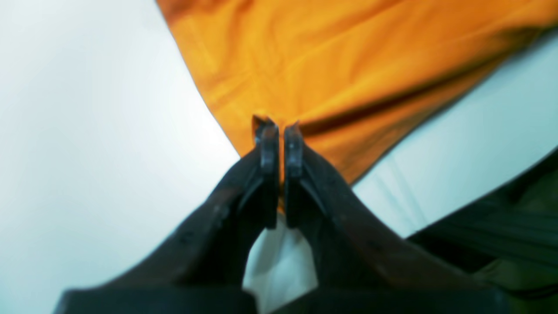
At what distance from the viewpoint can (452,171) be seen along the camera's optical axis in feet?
0.681

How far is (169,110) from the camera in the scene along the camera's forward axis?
0.630ft

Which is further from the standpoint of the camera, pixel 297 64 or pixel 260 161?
pixel 297 64

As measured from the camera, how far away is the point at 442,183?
0.206 m

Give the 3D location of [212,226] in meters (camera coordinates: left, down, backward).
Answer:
(0.020, 0.019, -0.066)

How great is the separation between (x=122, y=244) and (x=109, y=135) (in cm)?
8.6

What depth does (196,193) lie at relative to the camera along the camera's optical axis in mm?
190

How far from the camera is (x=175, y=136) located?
19.1cm

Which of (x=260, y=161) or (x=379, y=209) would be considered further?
(x=379, y=209)

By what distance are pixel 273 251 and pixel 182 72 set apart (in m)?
0.164

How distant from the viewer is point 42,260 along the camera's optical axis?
0.178 meters

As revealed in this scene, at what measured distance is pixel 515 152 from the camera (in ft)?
0.703

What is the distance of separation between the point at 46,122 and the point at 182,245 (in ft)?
0.681

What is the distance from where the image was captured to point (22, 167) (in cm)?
17.8

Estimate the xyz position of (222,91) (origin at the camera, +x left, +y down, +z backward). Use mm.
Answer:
(49, -55, -191)

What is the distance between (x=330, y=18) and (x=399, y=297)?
0.713 ft

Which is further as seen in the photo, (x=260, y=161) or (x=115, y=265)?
(x=115, y=265)

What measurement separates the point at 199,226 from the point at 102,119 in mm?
178

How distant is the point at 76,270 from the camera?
180 millimetres

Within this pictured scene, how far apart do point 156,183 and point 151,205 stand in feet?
0.057

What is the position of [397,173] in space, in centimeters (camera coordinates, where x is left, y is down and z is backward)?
(-9.7, 1.2, -20.3)
